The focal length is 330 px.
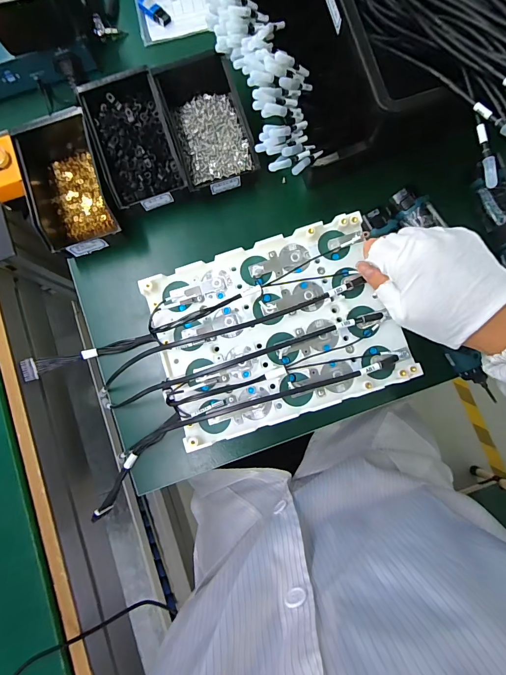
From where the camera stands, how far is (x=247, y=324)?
1.102 feet

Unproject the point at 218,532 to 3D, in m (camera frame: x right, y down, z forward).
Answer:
(-0.055, 0.311, 0.532)

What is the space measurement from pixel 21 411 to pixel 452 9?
2.298 feet

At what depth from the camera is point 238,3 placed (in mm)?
416

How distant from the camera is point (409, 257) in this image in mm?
283

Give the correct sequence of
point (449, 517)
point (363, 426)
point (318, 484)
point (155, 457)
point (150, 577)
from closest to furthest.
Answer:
point (449, 517)
point (318, 484)
point (155, 457)
point (363, 426)
point (150, 577)

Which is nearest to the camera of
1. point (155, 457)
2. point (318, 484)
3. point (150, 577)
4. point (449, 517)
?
point (449, 517)

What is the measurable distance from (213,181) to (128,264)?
176 millimetres

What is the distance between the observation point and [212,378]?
330mm

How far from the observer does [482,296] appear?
271 millimetres

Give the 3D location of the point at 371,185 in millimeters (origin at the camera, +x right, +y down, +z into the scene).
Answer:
(178, -228, 502)

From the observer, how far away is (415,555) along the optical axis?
0.861ft

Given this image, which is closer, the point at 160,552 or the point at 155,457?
the point at 155,457

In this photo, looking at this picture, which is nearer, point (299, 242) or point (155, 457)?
point (299, 242)

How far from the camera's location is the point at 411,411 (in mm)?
1214

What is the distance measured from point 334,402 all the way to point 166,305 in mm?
191

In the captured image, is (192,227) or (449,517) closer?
(449,517)

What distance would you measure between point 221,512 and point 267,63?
62.1 cm

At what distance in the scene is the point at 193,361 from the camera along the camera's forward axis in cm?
33.4

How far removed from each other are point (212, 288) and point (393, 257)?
6.85 inches

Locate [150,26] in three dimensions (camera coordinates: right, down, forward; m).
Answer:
(-0.167, -0.508, 0.545)

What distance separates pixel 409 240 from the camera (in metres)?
0.293

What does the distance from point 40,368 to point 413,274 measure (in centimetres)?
48.5
